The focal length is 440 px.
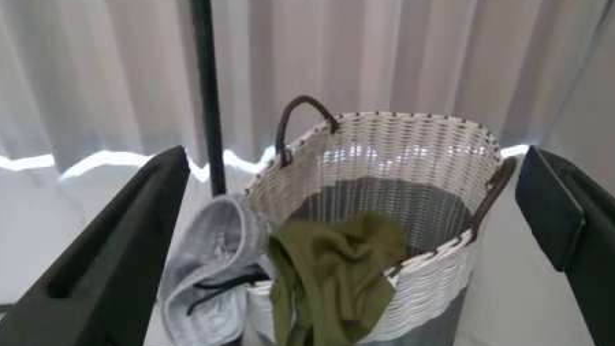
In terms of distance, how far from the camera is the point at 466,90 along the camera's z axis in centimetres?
140.4

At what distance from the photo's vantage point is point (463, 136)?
80.8 centimetres

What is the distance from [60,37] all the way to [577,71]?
1.53m

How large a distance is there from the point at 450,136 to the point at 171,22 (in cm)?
82.0

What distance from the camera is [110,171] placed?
1404mm

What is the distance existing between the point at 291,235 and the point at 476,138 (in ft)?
1.60

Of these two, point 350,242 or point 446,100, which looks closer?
point 350,242

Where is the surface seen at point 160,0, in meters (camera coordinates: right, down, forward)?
(-0.388, -0.456, 1.185)

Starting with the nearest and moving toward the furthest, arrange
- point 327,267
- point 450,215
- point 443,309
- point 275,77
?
1. point 327,267
2. point 443,309
3. point 450,215
4. point 275,77

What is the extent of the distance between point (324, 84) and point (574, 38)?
78.0 cm

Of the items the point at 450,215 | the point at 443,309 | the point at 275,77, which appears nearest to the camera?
the point at 443,309

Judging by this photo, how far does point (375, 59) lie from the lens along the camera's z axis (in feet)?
4.34

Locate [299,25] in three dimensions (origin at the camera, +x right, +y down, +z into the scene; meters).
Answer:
(-0.020, -0.417, 1.257)

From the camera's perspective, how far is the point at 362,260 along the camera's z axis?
461mm

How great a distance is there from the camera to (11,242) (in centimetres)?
115.3

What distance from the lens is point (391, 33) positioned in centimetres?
126.4

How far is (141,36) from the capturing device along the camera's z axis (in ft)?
4.08

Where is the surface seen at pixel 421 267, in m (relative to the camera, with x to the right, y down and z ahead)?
(0.127, 0.105, 0.489)

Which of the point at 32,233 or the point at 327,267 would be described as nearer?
the point at 327,267

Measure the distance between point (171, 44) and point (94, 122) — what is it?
377 mm

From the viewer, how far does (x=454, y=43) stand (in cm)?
130.1

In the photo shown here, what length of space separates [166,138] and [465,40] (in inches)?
38.23

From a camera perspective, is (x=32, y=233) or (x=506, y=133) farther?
(x=506, y=133)
